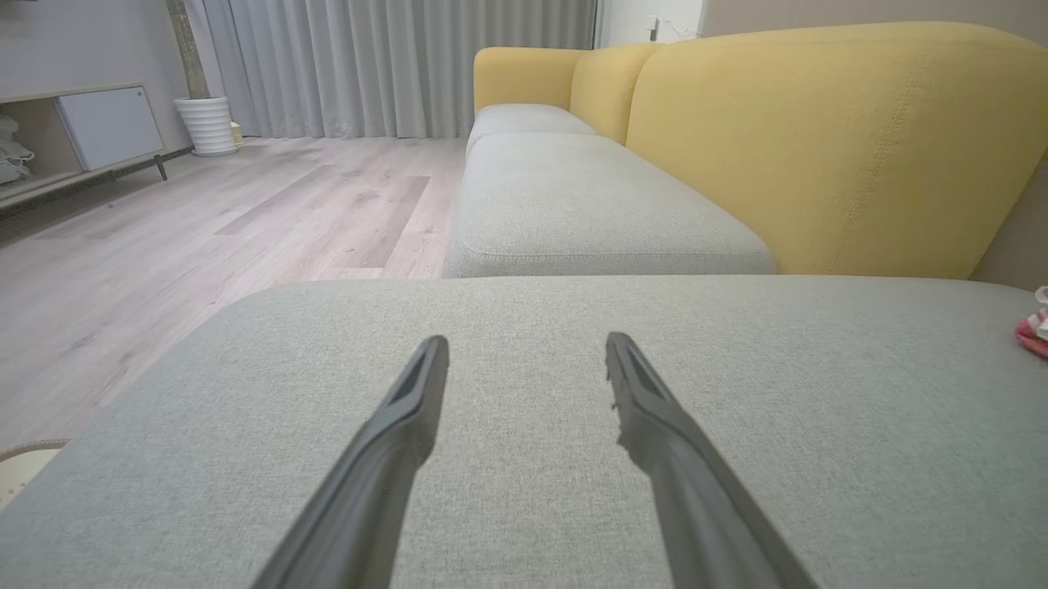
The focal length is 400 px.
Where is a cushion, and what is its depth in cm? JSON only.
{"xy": [573, 209], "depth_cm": 70.8}
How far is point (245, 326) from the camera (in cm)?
37.8
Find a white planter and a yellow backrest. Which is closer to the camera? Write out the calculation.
White planter: pixel (205, 111), depth ≈ 262.0 cm
Yellow backrest: pixel (856, 133), depth ≈ 56.1 cm
Compare the depths: 56.1 < 262.0
Closer: yellow backrest
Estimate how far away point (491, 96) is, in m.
2.618
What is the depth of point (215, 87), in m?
3.064
